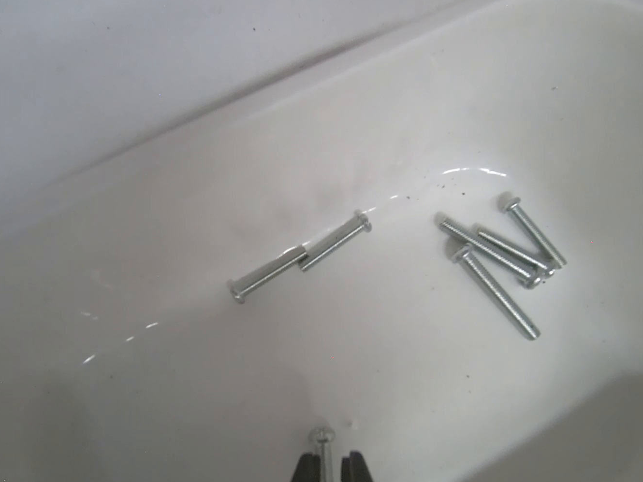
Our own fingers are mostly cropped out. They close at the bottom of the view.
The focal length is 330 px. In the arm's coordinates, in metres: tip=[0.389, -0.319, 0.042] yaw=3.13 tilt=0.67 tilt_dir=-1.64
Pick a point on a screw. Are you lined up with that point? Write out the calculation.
Screw: pixel (464, 256)
Spot straight below the gripper: (328, 440)
Gap right in the picture ≈ 0.055 m
Gap up in the picture ≈ 0.066 m
Picture right, in the arm's axes = (cos(yaw), sin(yaw)) = (cos(3.13), sin(3.13)) = (-1.000, 0.012)
Picture up, in the arm's axes = (-sin(yaw), cos(yaw)) = (-0.012, -1.000)
Move = gap right × picture right + gap up × picture up = 0.055 × (-1.000, 0.012) + 0.066 × (-0.012, -1.000) = (-0.056, -0.065) m
New position = tip + move = (0.389, -0.319) + (-0.056, -0.065) = (0.333, -0.384) m
Distance to move = √((-0.056)² + (-0.065)²) = 0.086 m
Lined up (within 0.02 m)? 0.086 ≥ 0.02, so no
